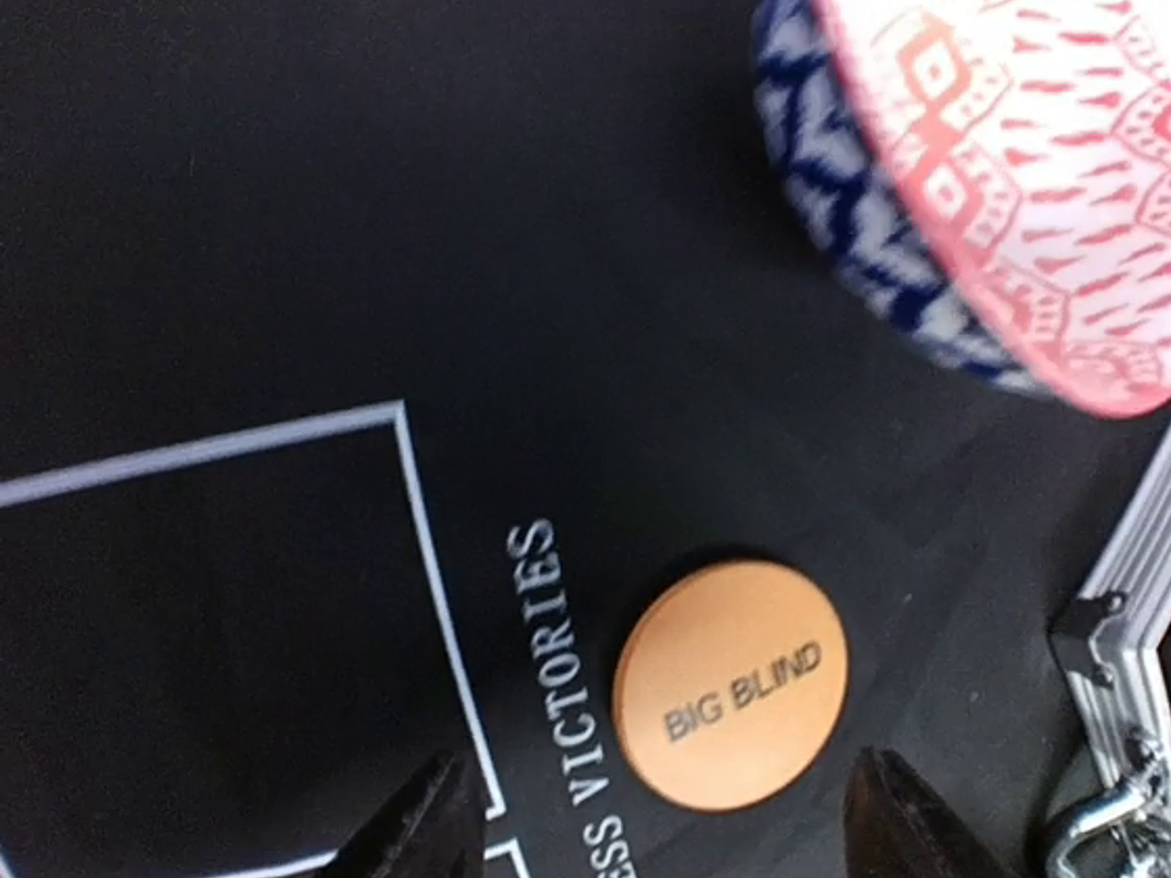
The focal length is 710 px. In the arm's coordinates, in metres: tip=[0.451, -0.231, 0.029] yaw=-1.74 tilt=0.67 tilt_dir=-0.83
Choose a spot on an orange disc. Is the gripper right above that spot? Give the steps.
Orange disc: at (737, 663)
Where the gripper would land: (600, 731)
Error right in the image ≈ 0.026 m
Error up in the image ≈ 0.009 m
Image right, in the arm's axes = (cos(yaw), sin(yaw)) = (cos(-1.74), sin(-1.74)) = (-0.168, -0.986)
Image up, in the arm's axes = (-sin(yaw), cos(yaw)) = (0.986, -0.168)
Move = error right × image right + error up × image up = 0.026 × (-0.168, -0.986) + 0.009 × (0.986, -0.168) = (0.005, -0.027) m
Goal = tip + move = (0.451, -0.231) + (0.005, -0.027) = (0.456, -0.258) m
Distance to move = √(0.005² + (-0.027)²) = 0.027 m
Lined up (within 0.02 m)? 0.027 ≥ 0.02, so no
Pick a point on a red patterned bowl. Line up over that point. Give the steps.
Red patterned bowl: at (1011, 90)
Where the gripper would land: (600, 731)
Error right in the image ≈ 0.094 m
Error up in the image ≈ 0.136 m
Image right, in the arm's axes = (cos(yaw), sin(yaw)) = (cos(-1.74), sin(-1.74)) = (-0.168, -0.986)
Image up, in the arm's axes = (-sin(yaw), cos(yaw)) = (0.986, -0.168)
Move = error right × image right + error up × image up = 0.094 × (-0.168, -0.986) + 0.136 × (0.986, -0.168) = (0.118, -0.116) m
Goal = tip + move = (0.451, -0.231) + (0.118, -0.116) = (0.569, -0.347) m
Distance to move = √(0.118² + (-0.116)²) = 0.165 m
Lined up to begin with (within 0.02 m)? 0.165 ≥ 0.02, so no
